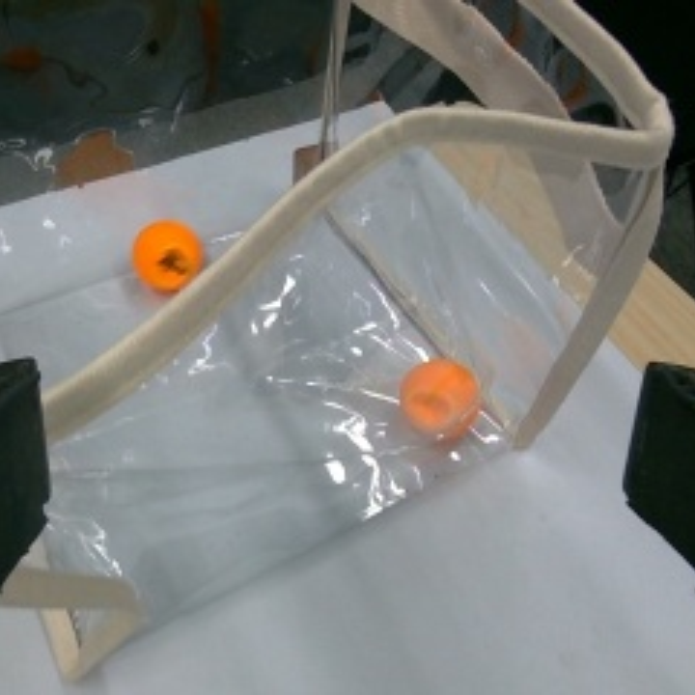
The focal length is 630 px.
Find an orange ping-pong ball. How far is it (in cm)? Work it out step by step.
Location: (438, 389)
Opposite edges: (401, 399), (479, 399)
Apparent span = 479 - 401 = 78 px
Real span ≈ 3.7 cm
Distance = focal length * real span / apparent span = 630 * 3.7 / 78 = 29.9 cm
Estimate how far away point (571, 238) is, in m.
0.21
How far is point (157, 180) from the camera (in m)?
0.43
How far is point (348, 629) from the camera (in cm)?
27.6
